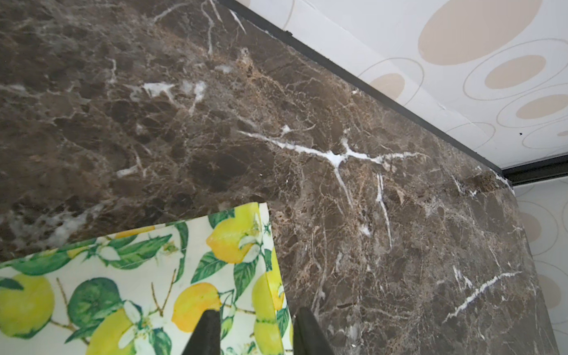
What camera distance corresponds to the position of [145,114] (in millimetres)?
158

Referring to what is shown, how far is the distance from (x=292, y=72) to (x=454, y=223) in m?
0.28

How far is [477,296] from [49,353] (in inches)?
16.72

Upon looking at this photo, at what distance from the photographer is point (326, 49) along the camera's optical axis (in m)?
0.32

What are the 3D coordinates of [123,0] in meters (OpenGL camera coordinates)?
(-0.104, 0.107, -0.165)

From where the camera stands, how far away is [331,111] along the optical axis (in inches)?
10.91

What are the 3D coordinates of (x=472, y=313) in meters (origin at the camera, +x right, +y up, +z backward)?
(0.216, -0.147, -0.349)

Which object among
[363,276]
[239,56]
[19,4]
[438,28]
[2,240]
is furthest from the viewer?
[438,28]

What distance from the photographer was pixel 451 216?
0.38 m

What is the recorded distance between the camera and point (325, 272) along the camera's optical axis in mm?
219

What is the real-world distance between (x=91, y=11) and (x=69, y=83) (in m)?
0.05

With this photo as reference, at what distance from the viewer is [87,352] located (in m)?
0.11

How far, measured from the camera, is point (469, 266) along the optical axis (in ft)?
1.23

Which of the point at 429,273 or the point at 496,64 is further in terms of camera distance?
the point at 496,64

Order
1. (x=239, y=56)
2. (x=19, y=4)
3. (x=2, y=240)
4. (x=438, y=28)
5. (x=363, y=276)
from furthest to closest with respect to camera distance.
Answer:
(x=438, y=28) > (x=363, y=276) > (x=239, y=56) > (x=19, y=4) > (x=2, y=240)

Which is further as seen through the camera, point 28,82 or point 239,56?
point 239,56

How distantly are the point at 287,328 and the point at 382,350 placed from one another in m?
0.13

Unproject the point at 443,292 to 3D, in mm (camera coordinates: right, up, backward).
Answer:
(168, -114, -320)

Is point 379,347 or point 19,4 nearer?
point 19,4

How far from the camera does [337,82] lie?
0.30 meters

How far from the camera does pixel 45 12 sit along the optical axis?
135 millimetres

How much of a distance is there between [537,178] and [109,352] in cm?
75.3
